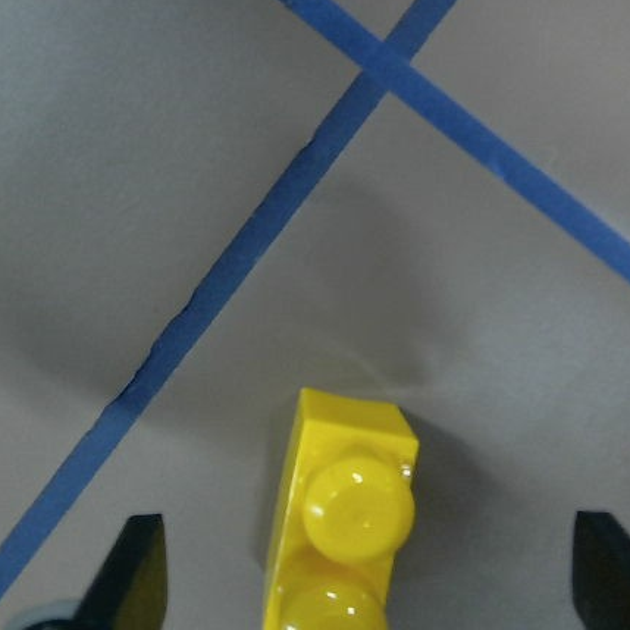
[request] How far past the fingertips, in the pointing direction, is the yellow block? (Unit: cm)
[reply] 0.6 cm
[request] The yellow block, left or right of the fingertips, and how much? (Unit: cm)
[reply] 0.7 cm left
